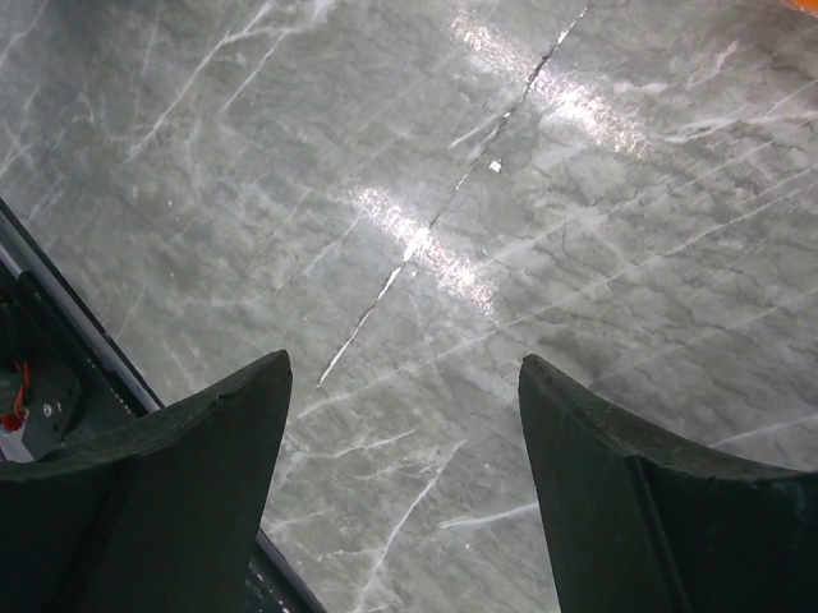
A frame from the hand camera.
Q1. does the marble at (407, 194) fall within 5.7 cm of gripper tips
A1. no

